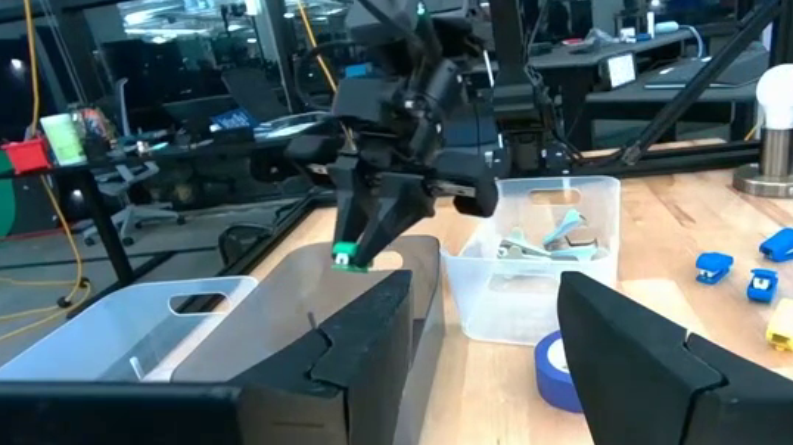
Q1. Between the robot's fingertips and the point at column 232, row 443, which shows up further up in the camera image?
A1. The robot's fingertips.

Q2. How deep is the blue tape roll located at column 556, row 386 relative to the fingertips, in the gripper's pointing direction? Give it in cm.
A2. 17.3 centimeters.

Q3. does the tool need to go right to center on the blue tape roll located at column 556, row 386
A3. Yes.

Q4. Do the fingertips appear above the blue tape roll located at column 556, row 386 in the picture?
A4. Yes.

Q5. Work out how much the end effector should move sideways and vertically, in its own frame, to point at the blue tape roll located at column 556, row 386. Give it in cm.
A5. 7.0 centimeters right, 17.5 centimeters down.

